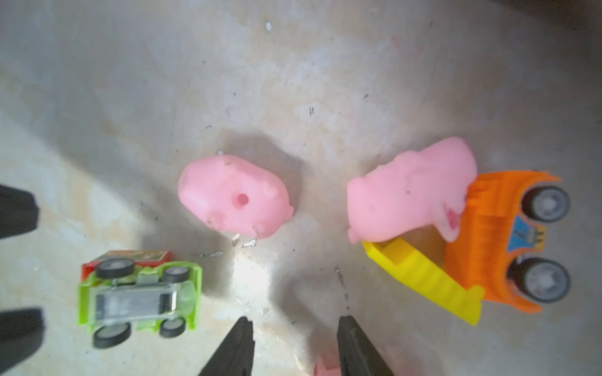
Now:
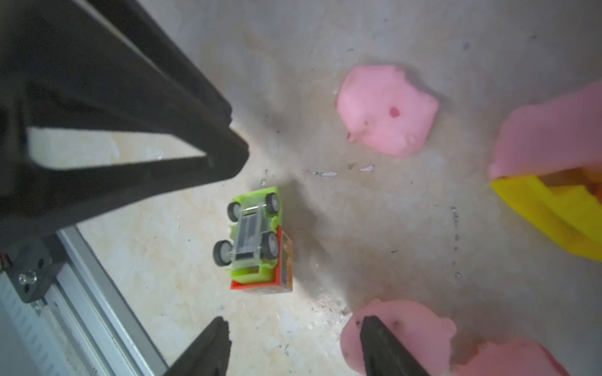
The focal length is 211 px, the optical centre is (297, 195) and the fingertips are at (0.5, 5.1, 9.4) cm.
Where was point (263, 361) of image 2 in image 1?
out of view
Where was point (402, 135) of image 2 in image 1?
[250, 225]
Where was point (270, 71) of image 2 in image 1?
[135, 157]
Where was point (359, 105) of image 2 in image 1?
[201, 202]
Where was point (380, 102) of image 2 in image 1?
[221, 197]
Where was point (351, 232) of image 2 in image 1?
[250, 310]
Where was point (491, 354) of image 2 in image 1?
out of view
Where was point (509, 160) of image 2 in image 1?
[357, 228]
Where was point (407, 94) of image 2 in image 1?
[246, 183]
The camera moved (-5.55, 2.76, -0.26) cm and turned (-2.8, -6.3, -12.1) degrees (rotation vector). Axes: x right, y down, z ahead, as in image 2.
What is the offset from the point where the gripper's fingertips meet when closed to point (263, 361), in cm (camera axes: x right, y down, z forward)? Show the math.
Match in image 1: out of view, so can't triangulate
Depth ~ 14.5 cm
Right of the camera ~ -2.3 cm
Down from the camera ~ 10.7 cm
From the fingertips = (right, down, depth) - fingertips = (-2.3, 10.7, 14.5) - (0.5, 5.1, 9.4) = (-2.8, 5.6, 5.1) cm
Between the fingers? no
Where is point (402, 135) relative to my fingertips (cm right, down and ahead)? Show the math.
Match in image 1: (250, 225)
Lens distortion: small
Corrected for the turn = (250, 225) rotated by (2.8, 6.3, 12.1) degrees = (270, 206)
Shift in x = 270 - 402 = -132 px
Pixels from centre = 270 - 297 = -27 px
Depth = (focal length * move right - pixels from centre * move ahead) / shift = (211 * (-5.55) - (-27) * (-0.26)) / (-132) = (-1171.05 - 7.02) / (-132) = -1178.07 / (-132) = 8.9 cm
Right of the camera ~ 4.5 cm
Down from the camera ~ -2.4 cm
From the fingertips = (right, down, depth) - fingertips = (4.5, -2.4, 8.9) - (0.5, 5.1, 9.4) = (4.0, -7.5, -0.5) cm
Between the fingers? no
